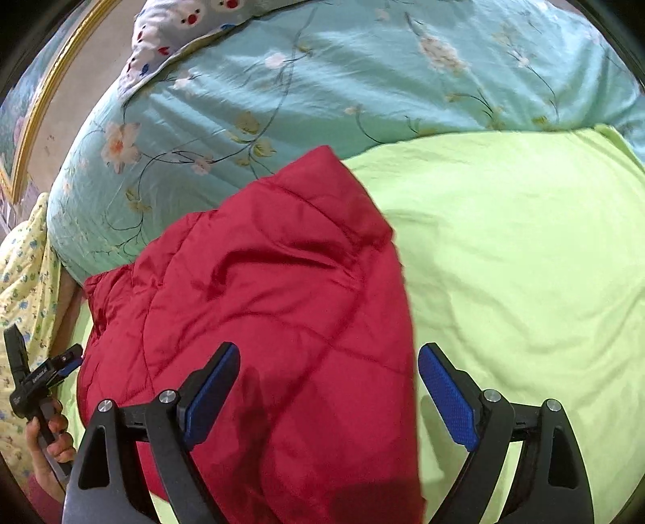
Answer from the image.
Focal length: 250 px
(1) How far is pixel x=284, y=83 from where the picture was taken? Use inches.
Solution: 10.0
(2) How far from the camera would you say pixel x=316, y=220 is? Use inches.
Solution: 6.9
(3) Need the farther of pixel x=184, y=107 and pixel x=168, y=181 from the camera.
Solution: pixel x=168, y=181
(4) Work out how far pixel x=319, y=315 is from the camera's viewpoint. Use inches.
Solution: 6.1
(5) Identify the one closer to the camera: pixel x=214, y=369 or pixel x=173, y=457.
Solution: pixel x=173, y=457
